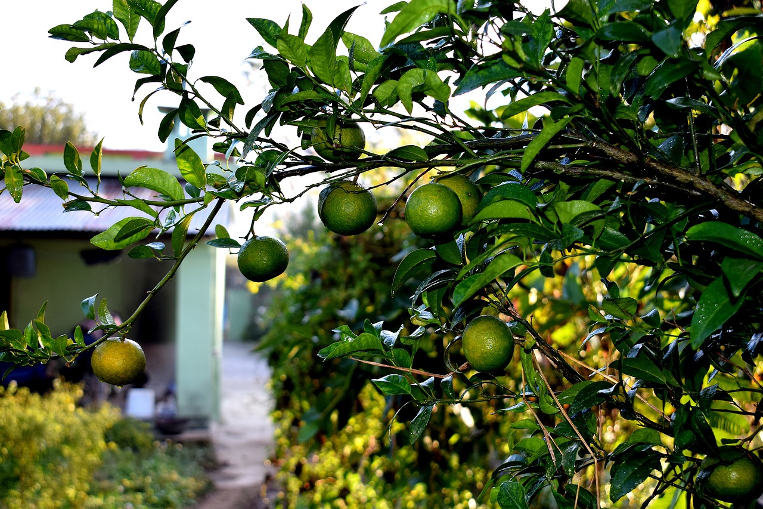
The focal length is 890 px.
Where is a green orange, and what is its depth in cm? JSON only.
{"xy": [347, 208], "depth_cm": 100.6}
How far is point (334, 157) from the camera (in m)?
0.975
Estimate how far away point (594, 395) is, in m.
1.015
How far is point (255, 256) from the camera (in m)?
1.038
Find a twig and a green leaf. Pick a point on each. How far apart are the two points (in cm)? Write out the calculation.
Twig: at (403, 368), depth ≈ 102.5 cm
Green leaf: at (713, 311), depth ≈ 82.3 cm
Offset in the image plane ≈ 29.4 cm
Depth offset = 102.5 - 82.3 = 20.2 cm
Straight-line distance = √(offset in the image plane² + depth offset²) = √(29.4² + 20.2²) = 35.7 cm
